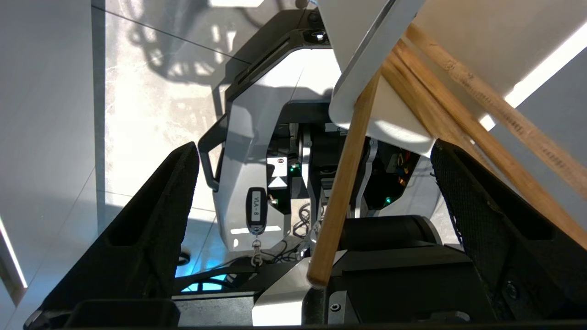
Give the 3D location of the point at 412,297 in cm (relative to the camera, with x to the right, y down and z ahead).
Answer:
(12.8, 13.6, 30.8)

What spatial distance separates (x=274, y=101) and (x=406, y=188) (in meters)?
0.393

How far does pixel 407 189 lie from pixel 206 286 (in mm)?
536

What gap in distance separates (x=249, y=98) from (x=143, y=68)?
1.172 feet

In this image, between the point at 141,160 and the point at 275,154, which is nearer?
the point at 275,154

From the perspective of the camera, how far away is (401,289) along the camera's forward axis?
31.7 centimetres

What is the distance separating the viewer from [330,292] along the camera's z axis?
0.317m

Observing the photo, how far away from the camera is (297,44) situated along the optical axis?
47.5 centimetres

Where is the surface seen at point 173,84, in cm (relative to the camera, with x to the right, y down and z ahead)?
(-29.0, -20.6, 73.3)

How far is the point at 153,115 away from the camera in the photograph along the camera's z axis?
79.1 centimetres

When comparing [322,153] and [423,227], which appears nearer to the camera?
[423,227]

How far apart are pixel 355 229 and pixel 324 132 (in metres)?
0.258

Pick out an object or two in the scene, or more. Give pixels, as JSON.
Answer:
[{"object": "chopsticks", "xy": [344, 183]}, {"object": "wooden stick", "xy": [381, 69]}]

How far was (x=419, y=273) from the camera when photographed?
33.4cm

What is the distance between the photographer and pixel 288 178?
2.447 ft

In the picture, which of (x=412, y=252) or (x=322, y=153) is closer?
(x=412, y=252)

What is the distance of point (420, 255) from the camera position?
359 mm

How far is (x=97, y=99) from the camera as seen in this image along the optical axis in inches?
28.23
